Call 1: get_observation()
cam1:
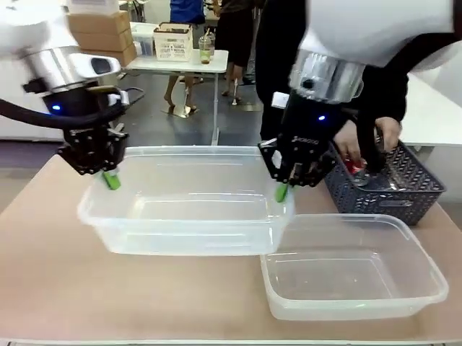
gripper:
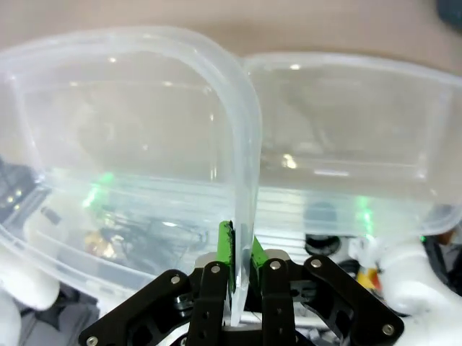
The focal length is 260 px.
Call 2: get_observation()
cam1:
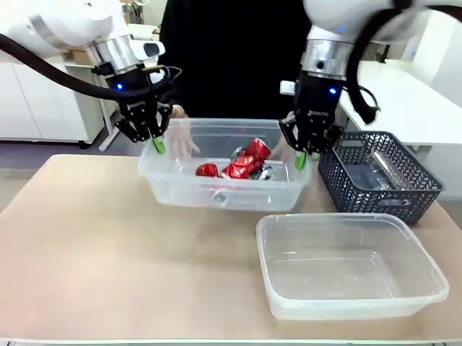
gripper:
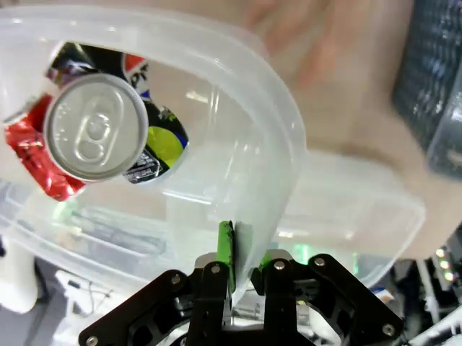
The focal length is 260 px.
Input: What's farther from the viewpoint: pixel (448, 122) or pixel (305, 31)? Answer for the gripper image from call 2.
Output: Pixel (305, 31).
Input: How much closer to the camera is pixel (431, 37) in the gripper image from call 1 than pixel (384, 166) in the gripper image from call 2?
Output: 0.112 meters.
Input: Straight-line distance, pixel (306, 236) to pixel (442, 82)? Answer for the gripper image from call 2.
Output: 0.343 meters.
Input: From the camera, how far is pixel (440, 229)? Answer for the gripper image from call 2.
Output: 0.403 meters.
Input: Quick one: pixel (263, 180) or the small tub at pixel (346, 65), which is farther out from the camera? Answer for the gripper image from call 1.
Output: Pixel (263, 180).
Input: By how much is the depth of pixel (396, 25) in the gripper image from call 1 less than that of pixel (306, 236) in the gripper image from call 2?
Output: 0.216 meters.
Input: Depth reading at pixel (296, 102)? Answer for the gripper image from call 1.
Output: 0.320 meters.
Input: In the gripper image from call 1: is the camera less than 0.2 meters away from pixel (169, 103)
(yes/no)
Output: No.
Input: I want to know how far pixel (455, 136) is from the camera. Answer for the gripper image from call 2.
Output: 0.168 meters.
